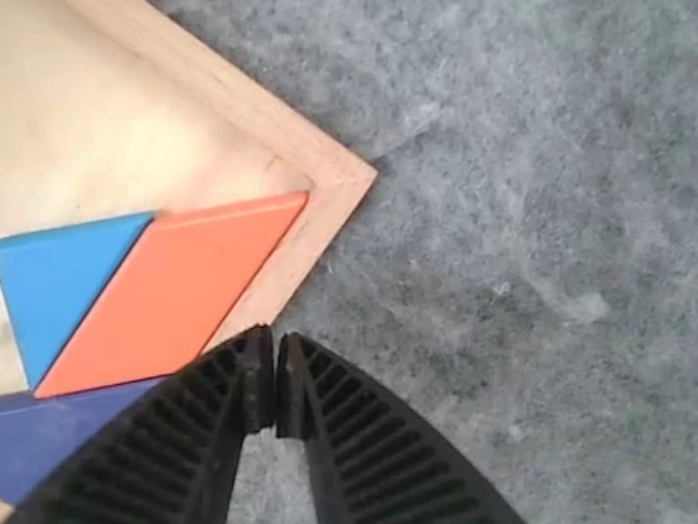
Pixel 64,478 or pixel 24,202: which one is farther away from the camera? pixel 24,202
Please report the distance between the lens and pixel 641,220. roughly 6.8 inches
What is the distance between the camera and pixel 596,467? roughly 7.3 inches
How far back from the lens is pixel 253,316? roughly 6.0 inches
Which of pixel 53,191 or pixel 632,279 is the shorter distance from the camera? pixel 53,191
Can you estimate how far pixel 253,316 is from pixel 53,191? roughly 2.1 inches
